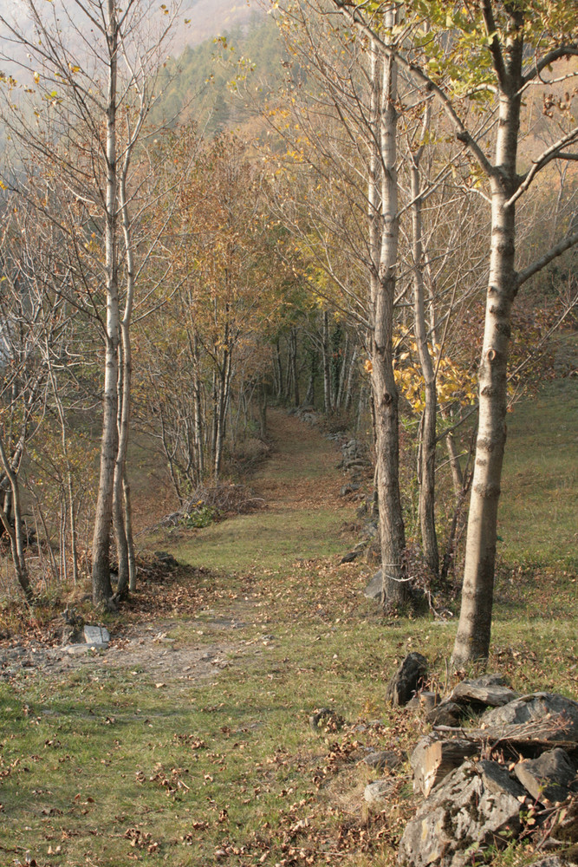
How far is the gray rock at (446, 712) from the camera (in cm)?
437.1
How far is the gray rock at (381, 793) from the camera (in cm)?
415.2
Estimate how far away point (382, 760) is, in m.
4.547
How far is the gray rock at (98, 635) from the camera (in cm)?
872.7
